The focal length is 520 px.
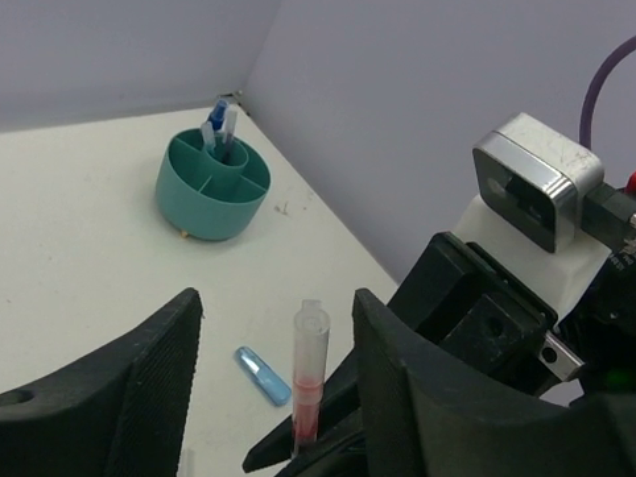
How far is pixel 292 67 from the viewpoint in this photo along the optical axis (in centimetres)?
95.4

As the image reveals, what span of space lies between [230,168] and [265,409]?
307mm

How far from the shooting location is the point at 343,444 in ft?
0.66

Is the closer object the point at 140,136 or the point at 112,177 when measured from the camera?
the point at 112,177

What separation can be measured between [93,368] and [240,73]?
0.99 meters

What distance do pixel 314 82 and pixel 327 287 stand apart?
387 millimetres

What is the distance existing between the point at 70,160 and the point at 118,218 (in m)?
0.12

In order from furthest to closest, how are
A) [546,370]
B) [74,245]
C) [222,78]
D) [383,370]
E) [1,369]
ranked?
[222,78], [74,245], [1,369], [546,370], [383,370]

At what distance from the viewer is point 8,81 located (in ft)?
2.22

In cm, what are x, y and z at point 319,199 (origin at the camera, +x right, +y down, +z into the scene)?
(0.3, -6.9, 91.4)

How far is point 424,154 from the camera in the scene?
825 mm

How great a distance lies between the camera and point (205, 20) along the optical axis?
83.7cm

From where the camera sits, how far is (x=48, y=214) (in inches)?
25.07

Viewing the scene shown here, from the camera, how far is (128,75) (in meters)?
0.81

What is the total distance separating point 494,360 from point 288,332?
1.696 ft

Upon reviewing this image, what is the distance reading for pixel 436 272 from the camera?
21.5 cm

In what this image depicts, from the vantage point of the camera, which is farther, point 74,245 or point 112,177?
point 112,177

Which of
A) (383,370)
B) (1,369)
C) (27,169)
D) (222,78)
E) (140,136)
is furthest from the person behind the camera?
(222,78)

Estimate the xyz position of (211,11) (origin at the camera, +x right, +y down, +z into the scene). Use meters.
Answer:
(-0.174, -0.372, 0.833)

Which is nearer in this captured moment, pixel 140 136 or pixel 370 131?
pixel 140 136

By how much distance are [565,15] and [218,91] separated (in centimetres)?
61.4

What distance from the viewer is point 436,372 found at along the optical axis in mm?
88

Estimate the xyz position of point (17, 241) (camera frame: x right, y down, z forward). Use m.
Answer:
(-0.356, 0.004, 0.593)
